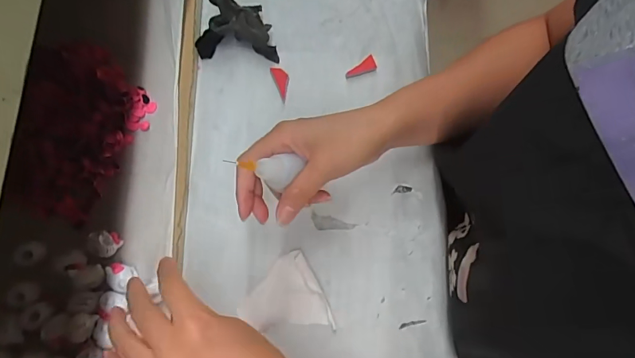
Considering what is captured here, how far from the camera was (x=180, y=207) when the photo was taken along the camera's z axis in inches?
14.33

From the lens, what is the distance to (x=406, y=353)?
33.3 centimetres

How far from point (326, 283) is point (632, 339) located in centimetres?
22.6

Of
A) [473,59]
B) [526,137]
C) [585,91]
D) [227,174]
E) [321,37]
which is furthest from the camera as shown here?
[321,37]

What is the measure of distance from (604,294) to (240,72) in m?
0.36

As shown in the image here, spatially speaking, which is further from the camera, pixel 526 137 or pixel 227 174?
pixel 227 174

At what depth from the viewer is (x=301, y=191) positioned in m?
0.29

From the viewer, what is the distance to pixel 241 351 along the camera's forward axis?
245 mm

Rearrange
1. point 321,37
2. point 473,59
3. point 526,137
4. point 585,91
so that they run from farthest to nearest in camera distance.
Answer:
1. point 321,37
2. point 473,59
3. point 526,137
4. point 585,91

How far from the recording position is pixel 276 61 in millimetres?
423

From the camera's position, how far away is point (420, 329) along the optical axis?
335 millimetres

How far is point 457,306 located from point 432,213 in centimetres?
9.6

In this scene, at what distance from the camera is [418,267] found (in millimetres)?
354

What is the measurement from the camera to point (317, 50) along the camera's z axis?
428mm

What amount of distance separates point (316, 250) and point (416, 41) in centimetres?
24.6

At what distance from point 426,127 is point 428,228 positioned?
9.5cm

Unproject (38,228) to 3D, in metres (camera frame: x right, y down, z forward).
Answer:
(-0.244, 0.043, 0.353)

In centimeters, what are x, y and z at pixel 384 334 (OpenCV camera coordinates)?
(5.6, 12.9, 33.7)

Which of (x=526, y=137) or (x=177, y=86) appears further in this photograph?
(x=177, y=86)

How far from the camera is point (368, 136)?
0.937 ft

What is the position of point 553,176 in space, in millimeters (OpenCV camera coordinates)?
(122, -1, 208)

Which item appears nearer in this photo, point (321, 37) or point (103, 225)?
point (103, 225)

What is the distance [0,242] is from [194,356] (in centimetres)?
22.7
